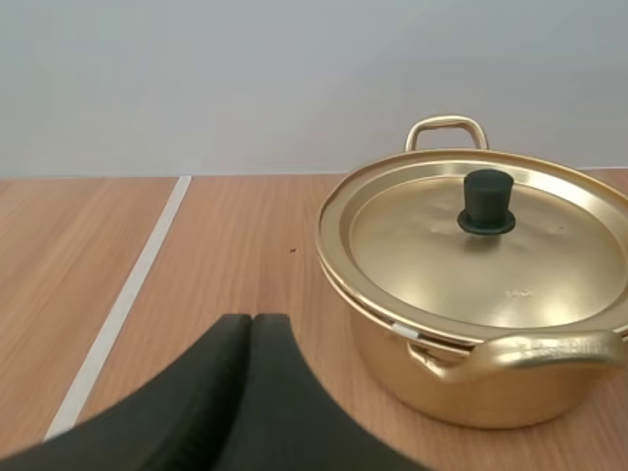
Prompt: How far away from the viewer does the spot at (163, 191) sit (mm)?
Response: 478mm

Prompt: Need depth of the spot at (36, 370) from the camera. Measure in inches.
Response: 12.2in

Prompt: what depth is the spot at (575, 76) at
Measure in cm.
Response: 43.0cm

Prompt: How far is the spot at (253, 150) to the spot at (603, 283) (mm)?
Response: 316mm

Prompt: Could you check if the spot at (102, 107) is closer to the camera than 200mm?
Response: No

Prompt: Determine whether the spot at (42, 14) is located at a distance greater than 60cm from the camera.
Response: No

